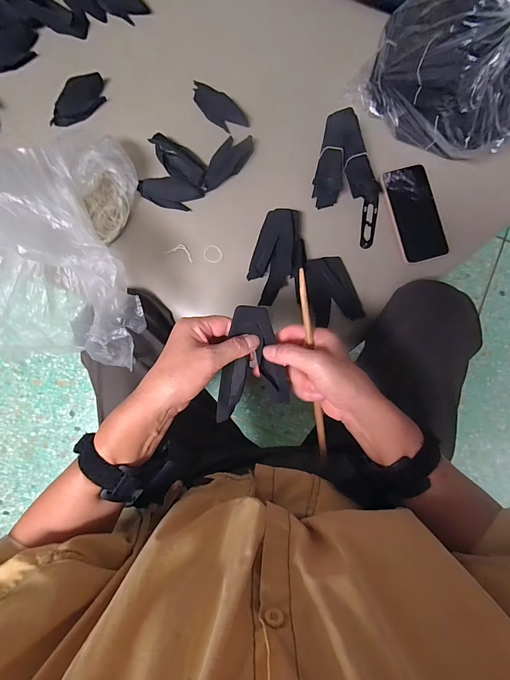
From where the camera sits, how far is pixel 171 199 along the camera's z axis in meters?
0.56

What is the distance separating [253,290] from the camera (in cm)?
54.7

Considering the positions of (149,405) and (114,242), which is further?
(114,242)

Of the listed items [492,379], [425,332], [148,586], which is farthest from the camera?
[492,379]

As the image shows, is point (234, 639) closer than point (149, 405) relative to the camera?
Yes

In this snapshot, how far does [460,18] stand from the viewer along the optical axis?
0.41m

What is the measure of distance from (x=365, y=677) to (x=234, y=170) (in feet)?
1.96

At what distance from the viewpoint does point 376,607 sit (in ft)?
0.65

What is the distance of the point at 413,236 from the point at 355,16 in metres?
0.45

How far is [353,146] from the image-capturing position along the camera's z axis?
50.4 cm

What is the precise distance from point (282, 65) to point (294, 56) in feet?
0.14

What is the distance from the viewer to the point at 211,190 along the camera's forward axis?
1.842 ft

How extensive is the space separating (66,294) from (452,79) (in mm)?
606

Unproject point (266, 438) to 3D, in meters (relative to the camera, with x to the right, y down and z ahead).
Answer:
(0.032, 0.266, 0.926)

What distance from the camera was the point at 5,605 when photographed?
230mm

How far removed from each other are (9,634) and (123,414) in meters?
0.15

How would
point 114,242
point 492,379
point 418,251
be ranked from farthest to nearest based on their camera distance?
point 492,379
point 418,251
point 114,242

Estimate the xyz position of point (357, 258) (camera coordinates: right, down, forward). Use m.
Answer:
(0.166, -0.132, 0.553)

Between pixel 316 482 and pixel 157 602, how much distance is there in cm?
19.3

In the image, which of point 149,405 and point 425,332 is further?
point 425,332

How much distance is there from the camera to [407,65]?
47.0 cm

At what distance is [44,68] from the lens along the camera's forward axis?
588 millimetres

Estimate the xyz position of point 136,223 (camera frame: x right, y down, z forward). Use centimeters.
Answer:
(-19.4, -19.1, 55.9)
